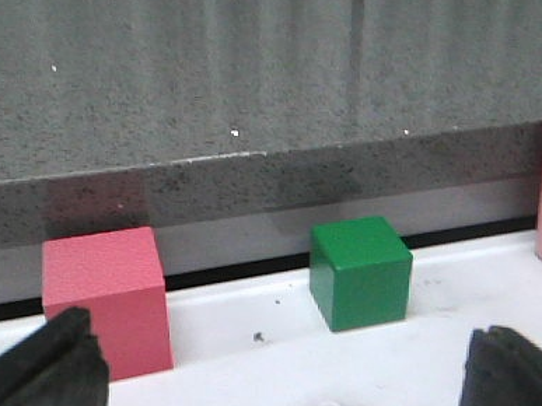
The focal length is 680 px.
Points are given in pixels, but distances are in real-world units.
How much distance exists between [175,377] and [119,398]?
31 mm

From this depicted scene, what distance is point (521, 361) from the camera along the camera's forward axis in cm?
9.5

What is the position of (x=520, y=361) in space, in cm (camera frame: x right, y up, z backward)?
(3.5, -2.2, -9.5)

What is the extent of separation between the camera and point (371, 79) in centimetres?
52.3

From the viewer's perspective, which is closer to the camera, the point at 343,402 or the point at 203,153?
the point at 343,402

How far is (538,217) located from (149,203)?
258mm

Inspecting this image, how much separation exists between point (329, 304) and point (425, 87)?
0.642 ft

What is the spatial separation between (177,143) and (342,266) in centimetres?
12.5

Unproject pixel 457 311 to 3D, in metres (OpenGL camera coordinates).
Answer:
(0.115, -0.067, -0.422)

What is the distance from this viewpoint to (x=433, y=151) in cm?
43.9

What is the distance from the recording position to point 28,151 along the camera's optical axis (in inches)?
16.09

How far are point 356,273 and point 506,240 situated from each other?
0.524 feet

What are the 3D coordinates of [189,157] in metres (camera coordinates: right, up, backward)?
(-0.047, 0.027, -0.402)

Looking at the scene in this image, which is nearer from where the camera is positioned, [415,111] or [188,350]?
[188,350]

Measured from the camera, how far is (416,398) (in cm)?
36.0

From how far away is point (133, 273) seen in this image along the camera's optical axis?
1.176ft

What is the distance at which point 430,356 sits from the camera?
1.270 ft

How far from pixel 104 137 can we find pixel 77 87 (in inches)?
3.72

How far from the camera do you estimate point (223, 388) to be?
36.8 centimetres

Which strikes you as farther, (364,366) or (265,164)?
(265,164)

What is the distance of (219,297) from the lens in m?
0.43

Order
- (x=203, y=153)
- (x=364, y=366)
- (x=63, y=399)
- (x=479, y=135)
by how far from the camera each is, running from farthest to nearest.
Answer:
(x=479, y=135) → (x=203, y=153) → (x=364, y=366) → (x=63, y=399)

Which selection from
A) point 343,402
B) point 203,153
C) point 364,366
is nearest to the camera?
point 343,402
